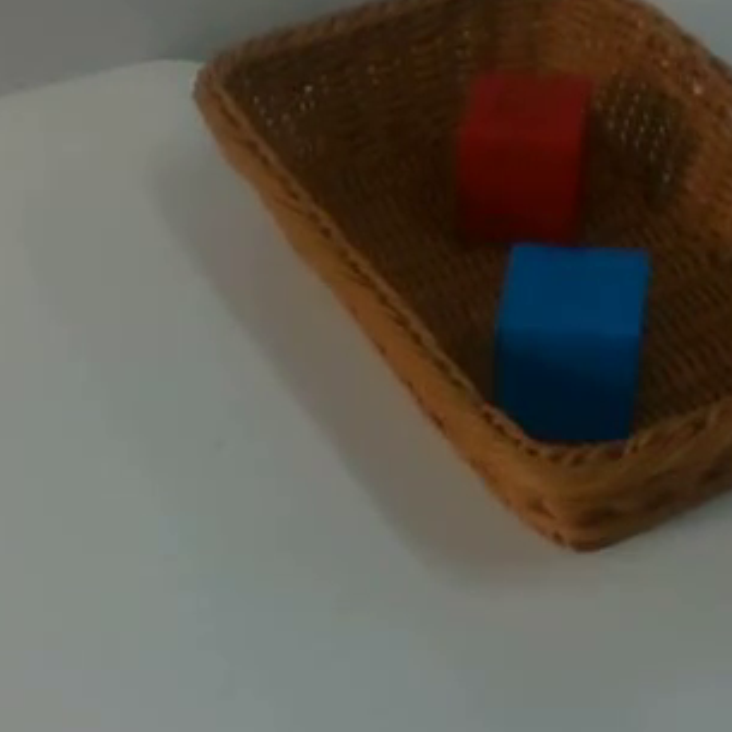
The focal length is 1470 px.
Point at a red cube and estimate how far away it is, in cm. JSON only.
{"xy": [526, 121], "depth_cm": 57.8}
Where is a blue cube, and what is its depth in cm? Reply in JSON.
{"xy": [574, 303], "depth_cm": 50.5}
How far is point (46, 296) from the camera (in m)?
0.61
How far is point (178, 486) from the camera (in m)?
0.54
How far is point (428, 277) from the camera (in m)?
0.60
